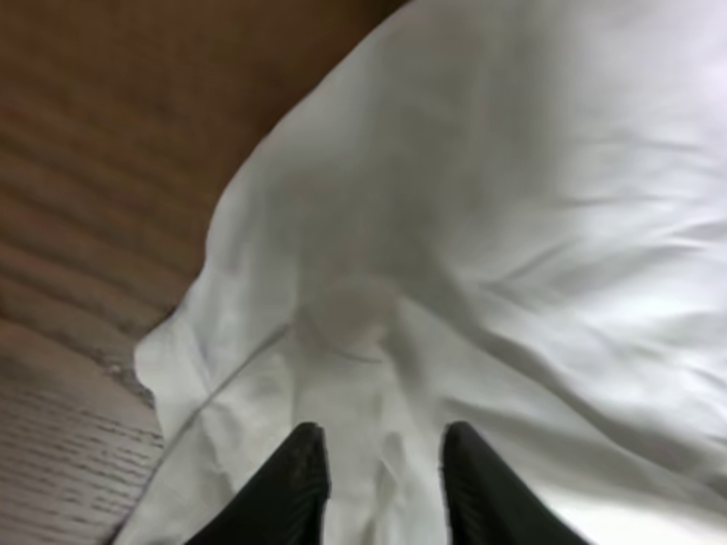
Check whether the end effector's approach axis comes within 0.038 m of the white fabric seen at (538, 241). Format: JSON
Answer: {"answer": false}
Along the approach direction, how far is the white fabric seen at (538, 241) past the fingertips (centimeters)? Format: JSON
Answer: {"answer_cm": 8.0}
